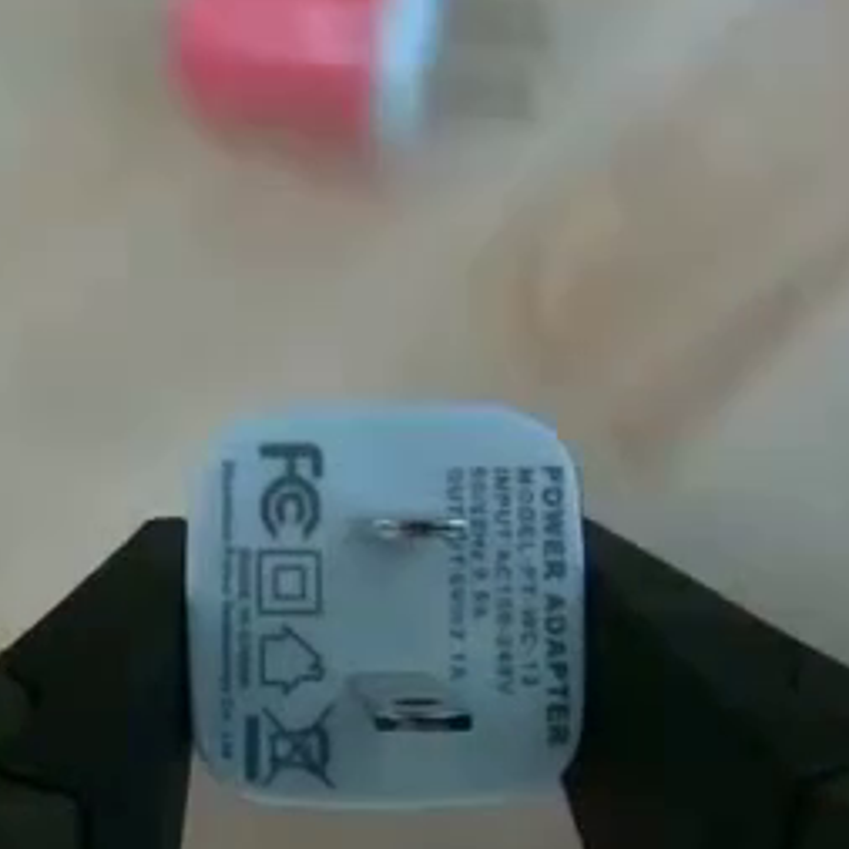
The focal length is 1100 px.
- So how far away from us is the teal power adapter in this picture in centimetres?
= 8.8
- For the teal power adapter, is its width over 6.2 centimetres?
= Nope.
